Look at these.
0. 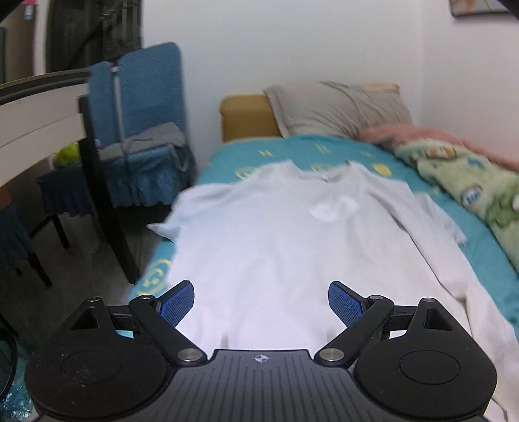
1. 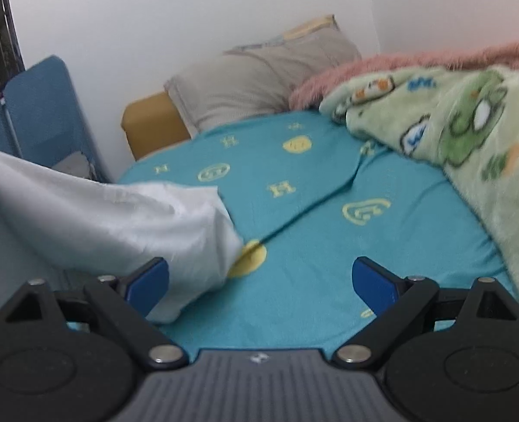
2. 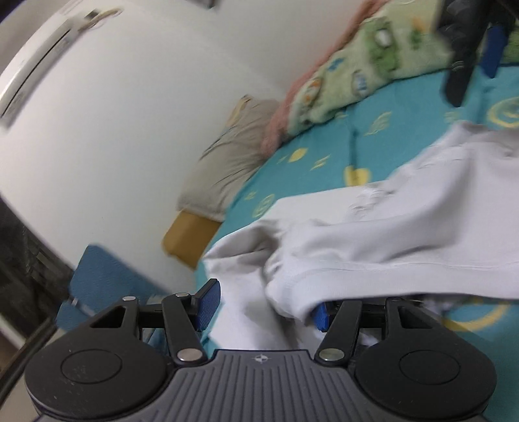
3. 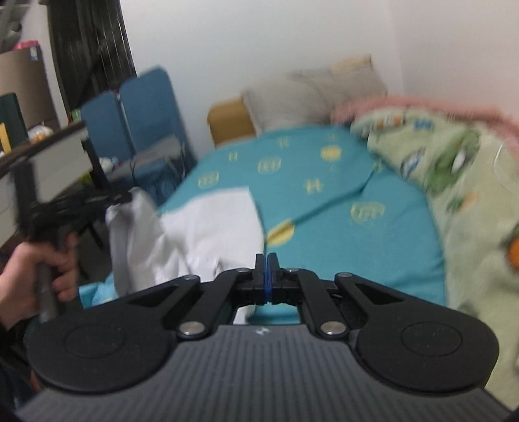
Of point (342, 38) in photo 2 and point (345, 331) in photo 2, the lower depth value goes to point (345, 331) in photo 2.
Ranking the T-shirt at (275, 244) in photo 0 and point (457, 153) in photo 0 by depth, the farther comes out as point (457, 153) in photo 0.
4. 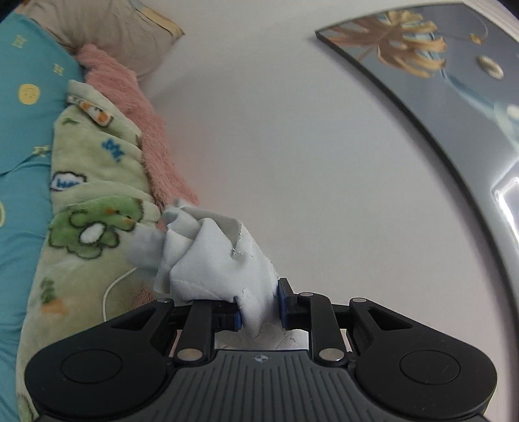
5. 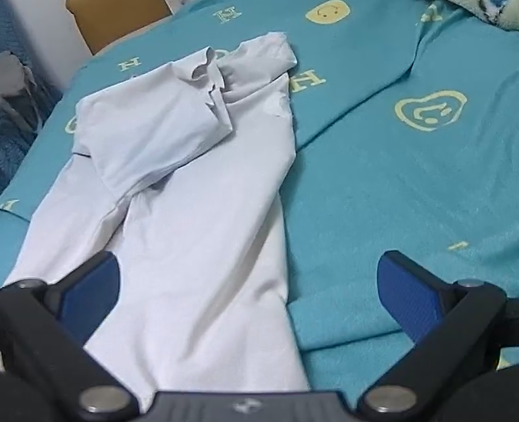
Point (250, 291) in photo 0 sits 26.6 cm from the camera.
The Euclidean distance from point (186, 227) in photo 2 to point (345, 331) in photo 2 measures 105.8 cm.
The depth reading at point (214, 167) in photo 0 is 69.1 cm.
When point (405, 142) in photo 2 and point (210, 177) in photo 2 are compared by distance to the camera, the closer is point (405, 142) in photo 2.
